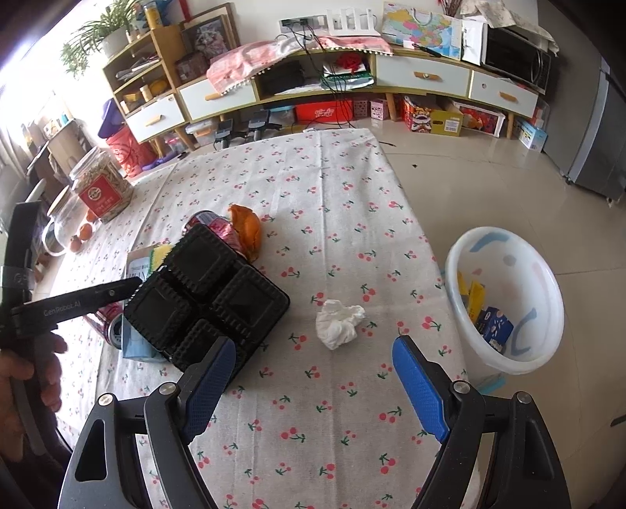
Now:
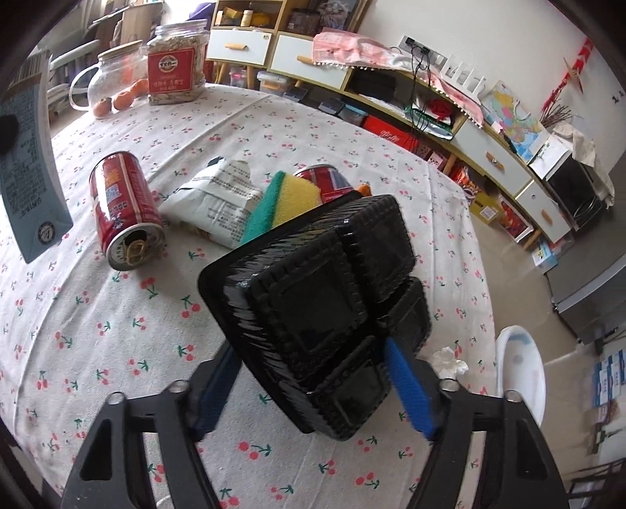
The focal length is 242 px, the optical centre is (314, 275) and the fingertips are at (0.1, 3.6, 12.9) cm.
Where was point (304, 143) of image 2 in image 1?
[204, 192]
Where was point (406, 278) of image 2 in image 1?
[225, 272]
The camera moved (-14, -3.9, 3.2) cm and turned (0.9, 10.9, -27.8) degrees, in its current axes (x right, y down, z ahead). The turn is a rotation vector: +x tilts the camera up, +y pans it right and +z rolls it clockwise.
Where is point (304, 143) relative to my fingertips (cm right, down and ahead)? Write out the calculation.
In image 1: (204, 192)
Lens distortion: too large to triangulate
Estimated depth ≈ 27.8 cm
Right of the camera ≈ -1.4 cm
Down from the camera ≈ -17.0 cm
From the fingertips = (right, down, depth) − fingertips = (-1.4, -17.0, 27.8) − (0.1, 3.6, 12.9) = (-1.5, -20.6, 14.9) cm
Is that point where the fingertips would close? no
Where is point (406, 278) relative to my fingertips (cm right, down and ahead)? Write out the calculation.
In image 1: (225, 272)
Lens distortion: small
Corrected for the turn = (225, 272) rotated by (-0.9, -10.9, 27.8) degrees = (182, 219)
Shift in x = 182 − 406 = -224 px
Pixels from centre = 182 − 314 = -132 px
Depth = (focal length × move right − pixels from centre × move ahead) / shift = (242 × (-14) − (-132) × 3.2) / (-224) = (-3388 − (-422.4)) / (-224) = -2965.6 / (-224) = 13.2 cm
Right of the camera ≈ 5.3 cm
Down from the camera ≈ 0.2 cm
From the fingertips = (right, down, depth) − fingertips = (5.3, 0.2, 13.2) − (0.1, 3.6, 12.9) = (5.2, -3.4, 0.3) cm
Is that point where the fingertips would close? no
